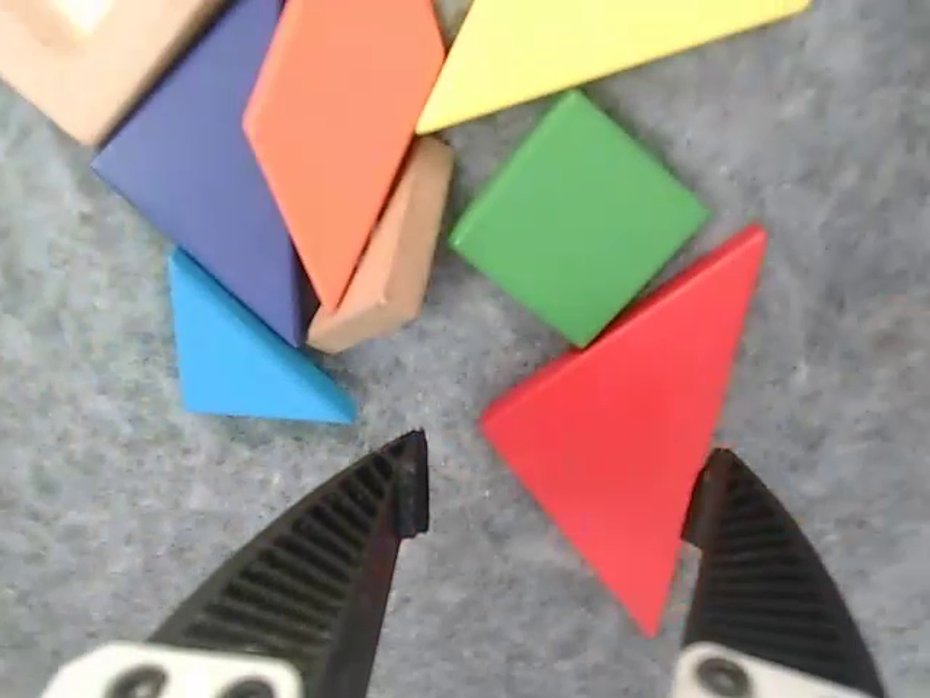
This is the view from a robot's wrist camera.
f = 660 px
how wide would u say the green square at (x=579, y=214) is
1) 3.7 centimeters
2) 1.9 centimeters
3) 7.3 centimeters
4) 1.0 centimeters

1

Along the viewing direction, how far away is the dark blue triangle at (x=196, y=175)?
1) 20.3 centimeters
2) 12.0 centimeters

2

Depth of the light blue triangle at (x=233, y=362) from the viewer?
1) 8.5 centimeters
2) 3.6 centimeters
3) 5.5 centimeters
4) 13.2 centimeters

4

